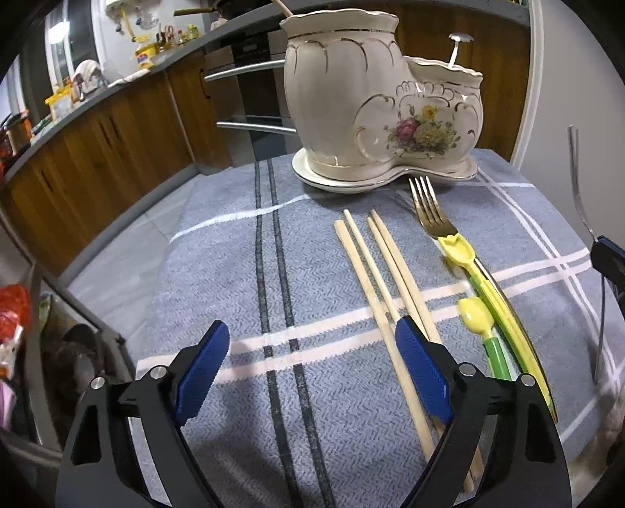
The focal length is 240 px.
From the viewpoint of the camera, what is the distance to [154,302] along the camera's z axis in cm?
14.8

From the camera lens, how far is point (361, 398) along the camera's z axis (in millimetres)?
102

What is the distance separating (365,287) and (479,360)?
0.084 meters

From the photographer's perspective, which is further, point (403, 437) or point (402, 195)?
point (402, 195)

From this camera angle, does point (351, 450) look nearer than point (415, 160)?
Yes

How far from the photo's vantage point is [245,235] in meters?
0.183

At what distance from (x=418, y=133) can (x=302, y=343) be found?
0.561 feet

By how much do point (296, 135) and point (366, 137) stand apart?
0.550 m

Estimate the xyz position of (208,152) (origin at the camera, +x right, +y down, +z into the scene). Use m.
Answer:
(-0.563, -0.566, 1.123)

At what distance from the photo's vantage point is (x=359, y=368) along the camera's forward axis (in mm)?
112

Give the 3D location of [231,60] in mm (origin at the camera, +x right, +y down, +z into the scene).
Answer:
(-279, -679, 583)

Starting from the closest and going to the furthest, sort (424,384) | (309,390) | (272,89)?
1. (424,384)
2. (309,390)
3. (272,89)

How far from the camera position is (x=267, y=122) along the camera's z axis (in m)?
0.714

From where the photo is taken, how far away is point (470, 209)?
0.184 metres

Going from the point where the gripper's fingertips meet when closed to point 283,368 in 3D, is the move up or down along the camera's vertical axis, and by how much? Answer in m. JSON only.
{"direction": "down", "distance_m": 0.023}

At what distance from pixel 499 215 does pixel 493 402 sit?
0.193 metres

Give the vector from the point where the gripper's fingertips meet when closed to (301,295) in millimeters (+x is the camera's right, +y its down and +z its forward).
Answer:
(-7, -12, 15)

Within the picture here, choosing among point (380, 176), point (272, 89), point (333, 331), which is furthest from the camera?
point (272, 89)

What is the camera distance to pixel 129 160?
951mm

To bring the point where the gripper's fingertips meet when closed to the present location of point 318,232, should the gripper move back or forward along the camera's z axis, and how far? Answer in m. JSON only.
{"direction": "forward", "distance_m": 0.049}

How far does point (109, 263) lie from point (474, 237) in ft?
4.720

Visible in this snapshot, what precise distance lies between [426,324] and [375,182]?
0.368 feet

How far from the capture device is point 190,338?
12.7 centimetres

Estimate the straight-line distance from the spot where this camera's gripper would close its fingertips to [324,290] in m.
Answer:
0.023

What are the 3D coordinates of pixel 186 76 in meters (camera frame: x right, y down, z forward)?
(-0.590, -0.847, 0.768)

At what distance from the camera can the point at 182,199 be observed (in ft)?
3.974

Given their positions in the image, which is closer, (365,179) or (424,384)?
(424,384)
